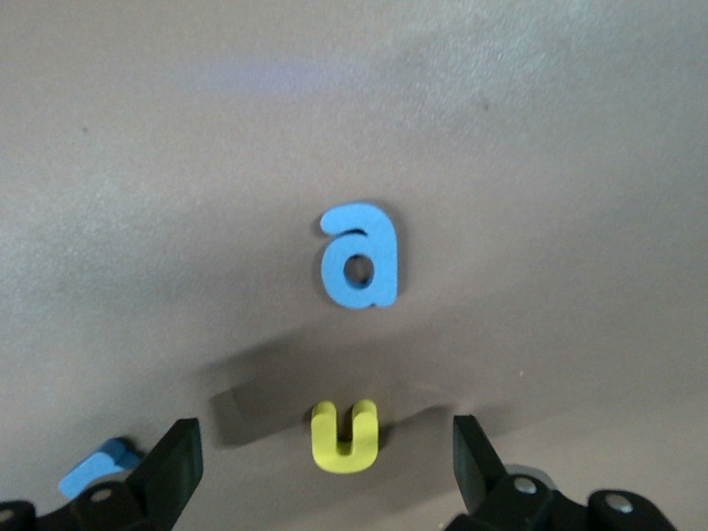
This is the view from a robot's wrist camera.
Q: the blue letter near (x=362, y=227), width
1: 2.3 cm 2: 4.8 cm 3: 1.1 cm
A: 1
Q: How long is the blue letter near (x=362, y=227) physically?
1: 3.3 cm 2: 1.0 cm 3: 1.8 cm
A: 1
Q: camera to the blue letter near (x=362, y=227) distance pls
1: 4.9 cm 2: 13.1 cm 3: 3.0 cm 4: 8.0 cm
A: 2
